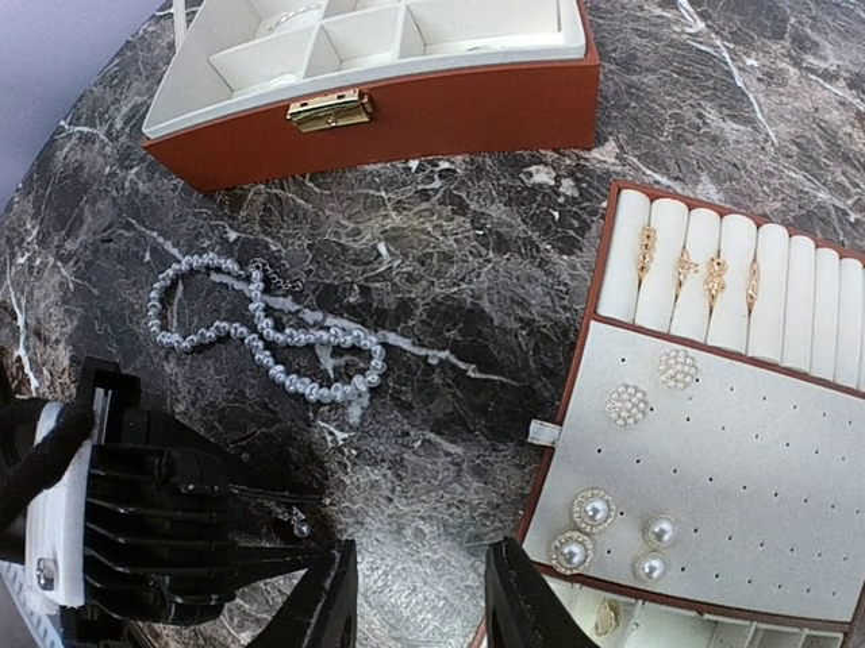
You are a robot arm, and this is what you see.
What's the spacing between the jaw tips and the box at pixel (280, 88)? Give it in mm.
189
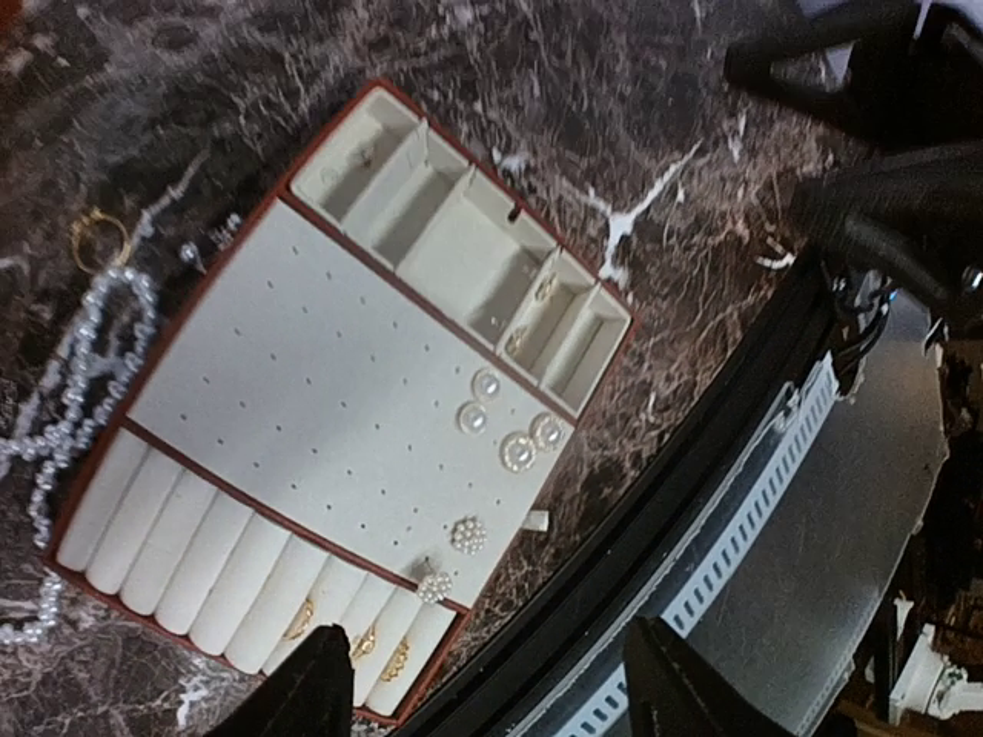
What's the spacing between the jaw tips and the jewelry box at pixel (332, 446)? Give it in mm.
100
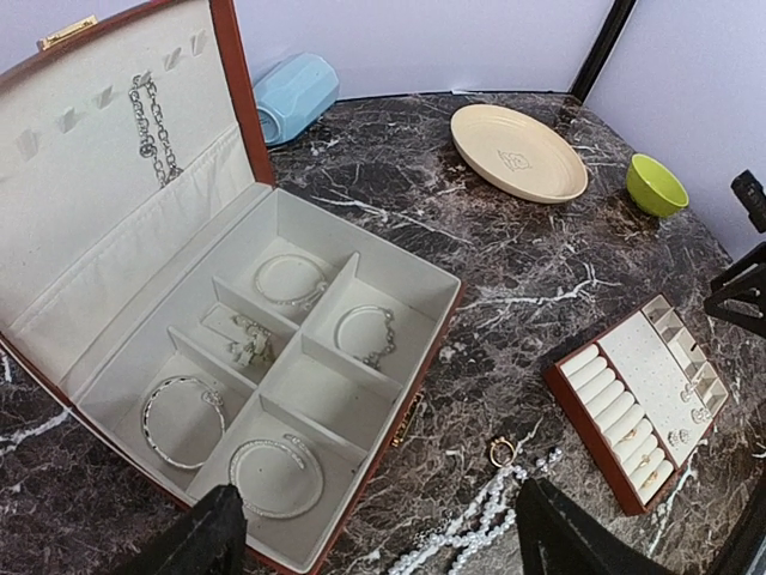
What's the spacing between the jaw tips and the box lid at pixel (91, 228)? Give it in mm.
219
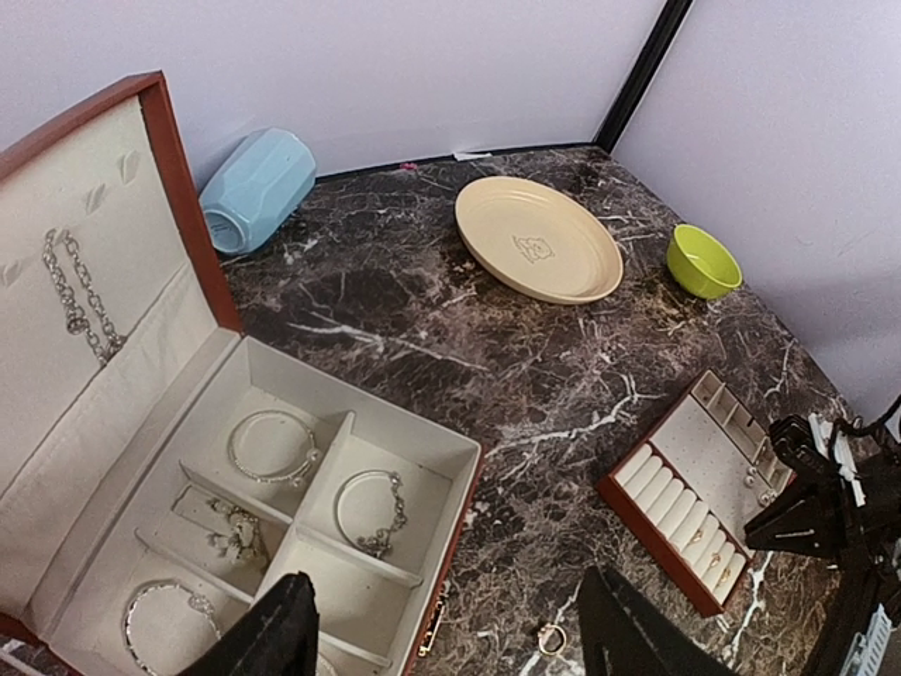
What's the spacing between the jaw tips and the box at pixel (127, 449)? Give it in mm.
219
